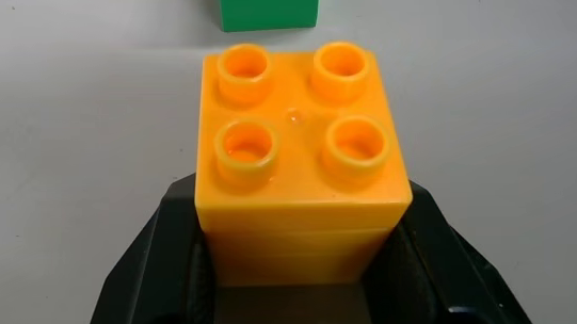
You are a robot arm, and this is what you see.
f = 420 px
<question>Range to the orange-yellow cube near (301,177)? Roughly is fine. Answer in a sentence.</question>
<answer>From where the picture was taken, the orange-yellow cube near (301,177) is about 6 cm away.</answer>
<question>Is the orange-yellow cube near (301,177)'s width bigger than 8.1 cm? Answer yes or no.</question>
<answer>No</answer>
